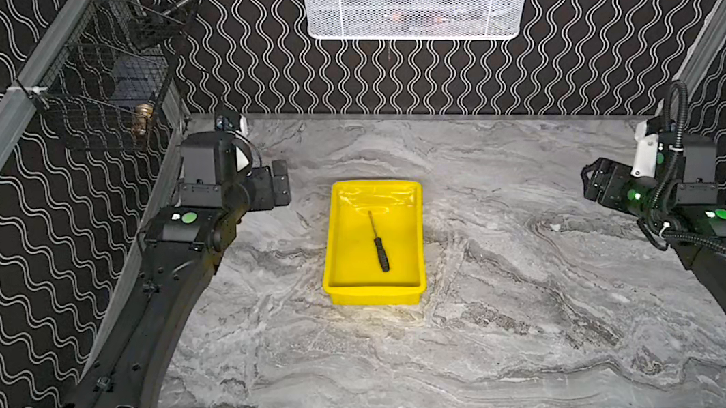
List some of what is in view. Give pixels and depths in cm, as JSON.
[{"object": "black handled screwdriver", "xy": [384, 265], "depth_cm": 96.5}, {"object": "yellow plastic bin", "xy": [353, 274], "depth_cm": 95.9}]
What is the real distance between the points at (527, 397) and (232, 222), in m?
0.567
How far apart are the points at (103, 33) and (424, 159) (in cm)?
68.3
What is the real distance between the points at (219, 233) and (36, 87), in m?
0.396
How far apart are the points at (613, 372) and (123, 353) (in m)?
0.756
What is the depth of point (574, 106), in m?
1.255
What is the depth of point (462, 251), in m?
1.002
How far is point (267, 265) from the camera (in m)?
0.983
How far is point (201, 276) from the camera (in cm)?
53.5
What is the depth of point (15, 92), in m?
0.706
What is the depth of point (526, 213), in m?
1.059
